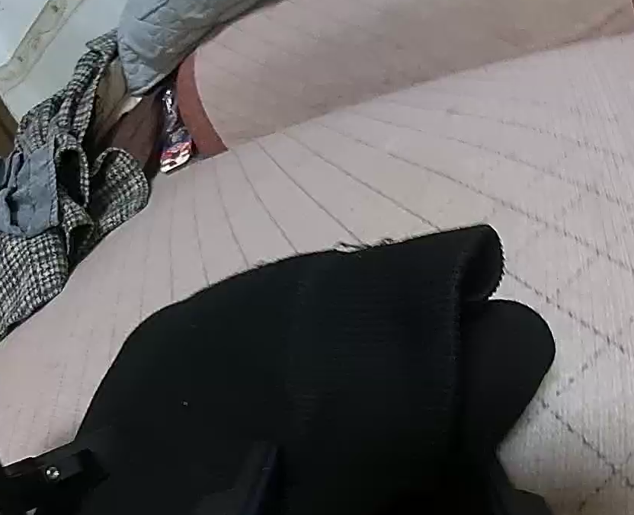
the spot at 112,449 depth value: 159 mm.
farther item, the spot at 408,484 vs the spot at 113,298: The spot at 113,298.
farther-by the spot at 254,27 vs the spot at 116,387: 427 mm.
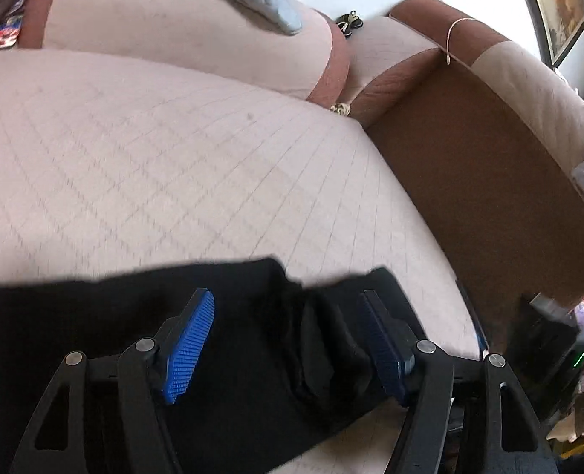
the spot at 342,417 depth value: 146 mm.
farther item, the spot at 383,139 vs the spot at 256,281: The spot at 383,139.
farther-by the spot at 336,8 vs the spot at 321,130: 103 mm.
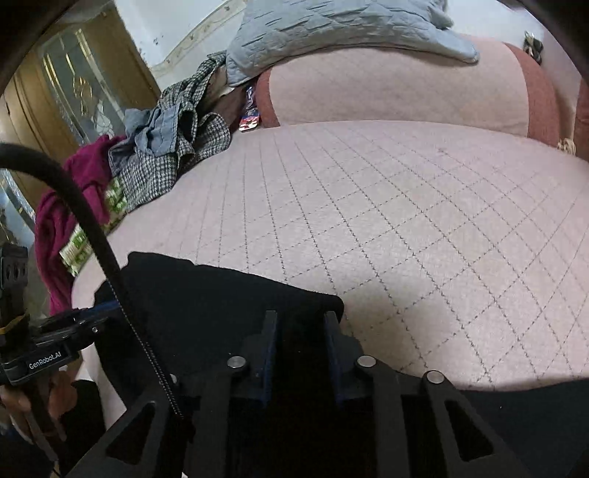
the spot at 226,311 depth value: 159 mm.
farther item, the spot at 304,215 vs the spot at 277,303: The spot at 304,215.
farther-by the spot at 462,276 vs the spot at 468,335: 24 mm.
